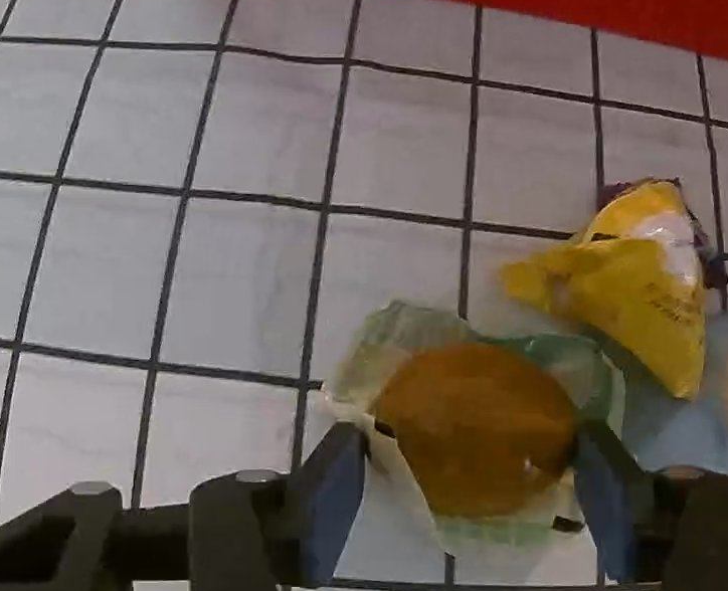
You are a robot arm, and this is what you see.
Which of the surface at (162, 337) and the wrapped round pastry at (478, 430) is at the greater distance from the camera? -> the surface at (162, 337)
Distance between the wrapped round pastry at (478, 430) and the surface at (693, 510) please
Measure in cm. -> ~5.9 centimeters
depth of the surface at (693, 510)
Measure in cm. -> ~8.7 centimeters
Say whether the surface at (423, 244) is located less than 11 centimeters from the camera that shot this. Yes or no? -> no
